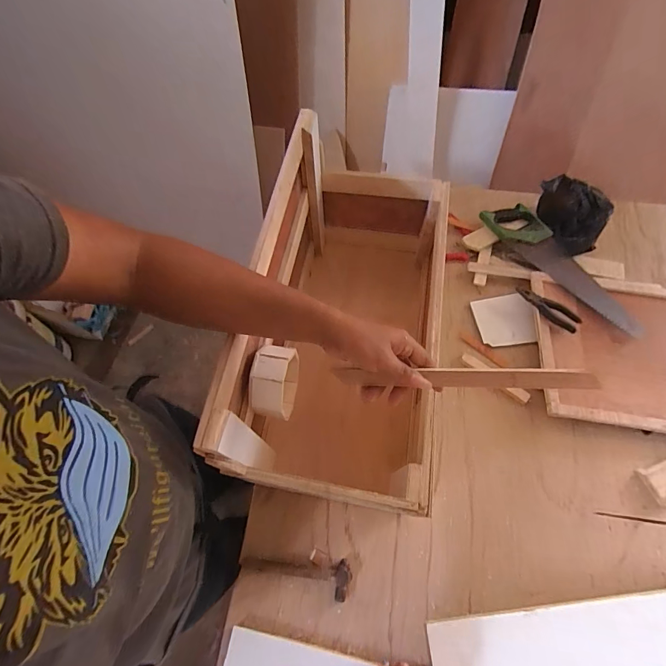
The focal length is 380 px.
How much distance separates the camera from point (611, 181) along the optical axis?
66.45 inches

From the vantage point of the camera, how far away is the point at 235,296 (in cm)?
43.7

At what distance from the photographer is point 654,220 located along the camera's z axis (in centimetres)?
93.8

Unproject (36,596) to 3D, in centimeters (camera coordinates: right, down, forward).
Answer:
(-18.7, 16.6, 24.3)

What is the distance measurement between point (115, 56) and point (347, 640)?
161.9 cm

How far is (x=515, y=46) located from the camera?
4.577ft

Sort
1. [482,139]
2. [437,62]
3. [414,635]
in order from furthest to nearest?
[482,139]
[437,62]
[414,635]

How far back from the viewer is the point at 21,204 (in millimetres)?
311

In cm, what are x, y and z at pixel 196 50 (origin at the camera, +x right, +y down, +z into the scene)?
(-40.8, -84.1, 114.6)

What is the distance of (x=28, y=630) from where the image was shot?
0.23 meters

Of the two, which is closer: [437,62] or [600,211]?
[600,211]

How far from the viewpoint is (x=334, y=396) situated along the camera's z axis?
0.78m

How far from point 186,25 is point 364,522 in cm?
135.3

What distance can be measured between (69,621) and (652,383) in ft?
3.18

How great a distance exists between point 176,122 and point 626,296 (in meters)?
1.45

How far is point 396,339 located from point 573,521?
21.60 inches

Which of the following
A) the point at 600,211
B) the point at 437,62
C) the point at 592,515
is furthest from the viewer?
the point at 437,62

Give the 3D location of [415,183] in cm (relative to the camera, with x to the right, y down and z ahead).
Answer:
(16.8, -30.1, 77.8)

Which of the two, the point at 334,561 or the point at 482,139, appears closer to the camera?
the point at 334,561

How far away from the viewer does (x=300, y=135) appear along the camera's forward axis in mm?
659

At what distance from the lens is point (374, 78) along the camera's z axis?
1.38 metres

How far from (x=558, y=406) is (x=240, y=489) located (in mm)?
956
